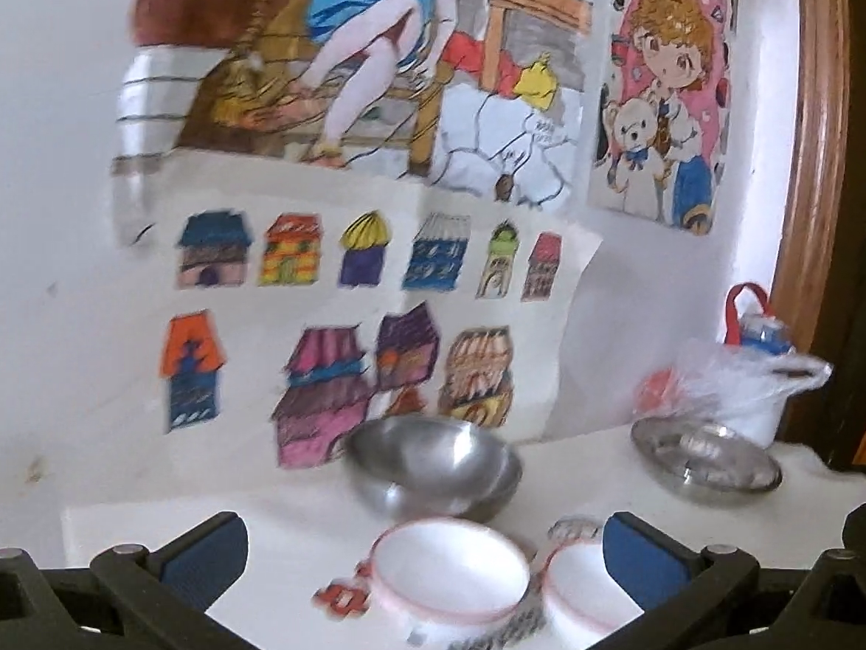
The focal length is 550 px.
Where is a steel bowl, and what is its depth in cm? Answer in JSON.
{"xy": [412, 467], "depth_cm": 39.9}
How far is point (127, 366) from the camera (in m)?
0.317
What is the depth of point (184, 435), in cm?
35.4
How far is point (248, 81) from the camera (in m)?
0.293
